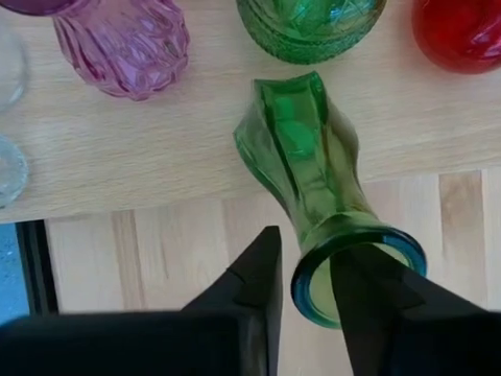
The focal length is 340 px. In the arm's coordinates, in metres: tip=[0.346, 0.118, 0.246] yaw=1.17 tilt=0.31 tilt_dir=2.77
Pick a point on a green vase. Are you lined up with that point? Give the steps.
Green vase: pixel (305, 30)
Where the gripper would land: (300, 243)
Error right in the image ≈ 0.005 m
Error up in the image ≈ 0.085 m
Image right, in the arm's axes = (cos(yaw), sin(yaw)) = (cos(1.17), sin(1.17)) = (0.390, 0.921)
Image up, in the arm's axes = (-sin(yaw), cos(yaw)) = (-0.921, 0.390)
Move = error right × image right + error up × image up = 0.005 × (0.390, 0.921) + 0.085 × (-0.921, 0.390) = (-0.076, 0.038) m
Target = tip + move = (0.346, 0.118) + (-0.076, 0.038) = (0.270, 0.156) m
Length of the move = √((-0.076)² + 0.038²) = 0.085 m
Lined up (within 0.02 m)? 0.085 ≥ 0.02, so no
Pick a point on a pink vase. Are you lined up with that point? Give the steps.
Pink vase: pixel (124, 40)
Where the gripper would land: (300, 243)
Error right in the image ≈ -0.067 m
Error up in the image ≈ 0.074 m
Image right, in the arm's axes = (cos(yaw), sin(yaw)) = (cos(1.17), sin(1.17)) = (0.390, 0.921)
Image up, in the arm's axes = (-sin(yaw), cos(yaw)) = (-0.921, 0.390)
Move = error right × image right + error up × image up = -0.067 × (0.390, 0.921) + 0.074 × (-0.921, 0.390) = (-0.094, -0.033) m
Target = tip + move = (0.346, 0.118) + (-0.094, -0.033) = (0.252, 0.085) m
Length of the move = √((-0.094)² + (-0.033)²) = 0.100 m
Lined up (within 0.02 m)? 0.100 ≥ 0.02, so no
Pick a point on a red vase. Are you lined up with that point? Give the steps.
Red vase: pixel (474, 32)
Where the gripper would land: (300, 243)
Error right in the image ≈ 0.097 m
Error up in the image ≈ 0.095 m
Image right, in the arm's axes = (cos(yaw), sin(yaw)) = (cos(1.17), sin(1.17)) = (0.390, 0.921)
Image up, in the arm's axes = (-sin(yaw), cos(yaw)) = (-0.921, 0.390)
Move = error right × image right + error up × image up = 0.097 × (0.390, 0.921) + 0.095 × (-0.921, 0.390) = (-0.050, 0.126) m
Target = tip + move = (0.346, 0.118) + (-0.050, 0.126) = (0.296, 0.244) m
Length of the move = √((-0.050)² + 0.126²) = 0.136 m
Lined up (within 0.02 m)? 0.136 ≥ 0.02, so no
